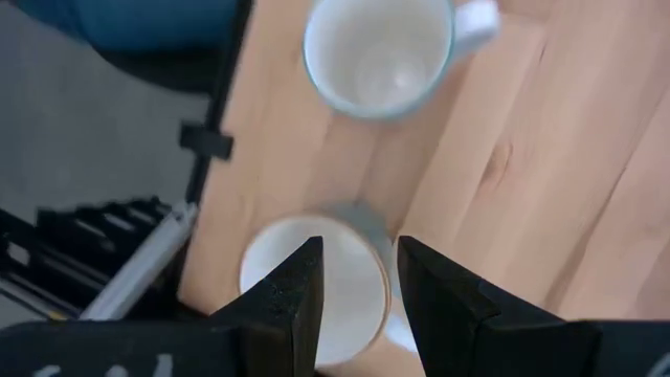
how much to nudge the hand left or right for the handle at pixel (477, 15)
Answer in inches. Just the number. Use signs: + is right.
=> 2.5
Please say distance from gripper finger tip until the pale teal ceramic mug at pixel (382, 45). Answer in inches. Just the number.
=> 4.8
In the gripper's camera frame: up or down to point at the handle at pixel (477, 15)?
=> up
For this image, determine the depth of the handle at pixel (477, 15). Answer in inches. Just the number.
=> 6.9
